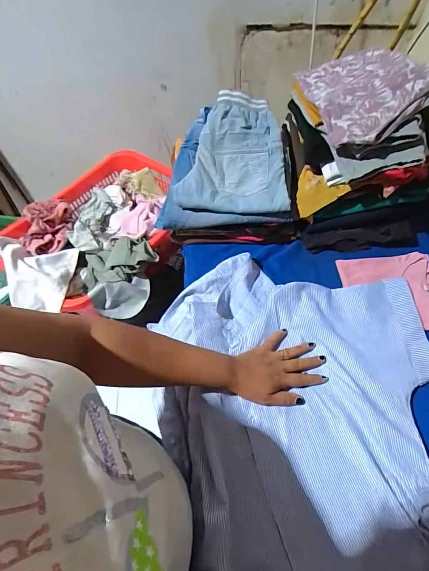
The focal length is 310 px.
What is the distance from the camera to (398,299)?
537mm

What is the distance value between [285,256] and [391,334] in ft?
0.82

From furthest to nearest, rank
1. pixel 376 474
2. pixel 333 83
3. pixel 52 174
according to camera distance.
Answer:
pixel 52 174 > pixel 333 83 > pixel 376 474

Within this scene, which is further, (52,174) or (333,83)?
(52,174)

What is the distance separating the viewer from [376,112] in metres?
0.52

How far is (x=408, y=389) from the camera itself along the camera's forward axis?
461 mm

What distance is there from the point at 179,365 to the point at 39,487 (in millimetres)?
243

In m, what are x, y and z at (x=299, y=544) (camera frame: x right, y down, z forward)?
(0.112, 0.336, 0.375)

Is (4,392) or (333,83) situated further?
(333,83)

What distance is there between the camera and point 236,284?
1.884ft

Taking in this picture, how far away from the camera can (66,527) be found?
17.8 centimetres

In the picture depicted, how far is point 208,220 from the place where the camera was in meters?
0.61

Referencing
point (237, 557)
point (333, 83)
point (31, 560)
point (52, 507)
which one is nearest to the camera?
point (31, 560)

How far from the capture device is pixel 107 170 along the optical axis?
1.36m

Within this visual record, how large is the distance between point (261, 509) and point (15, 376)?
14.08 inches

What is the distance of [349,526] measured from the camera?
1.242 ft

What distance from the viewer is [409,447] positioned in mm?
409

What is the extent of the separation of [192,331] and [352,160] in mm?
406

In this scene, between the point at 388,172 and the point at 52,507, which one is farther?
the point at 388,172

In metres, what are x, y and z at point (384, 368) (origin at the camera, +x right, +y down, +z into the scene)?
(0.287, 0.141, 0.487)

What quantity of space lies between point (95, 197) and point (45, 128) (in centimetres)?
45.3

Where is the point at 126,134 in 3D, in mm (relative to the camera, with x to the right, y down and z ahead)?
(-368, -648, 1459)

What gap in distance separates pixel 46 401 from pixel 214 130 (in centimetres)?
59.1
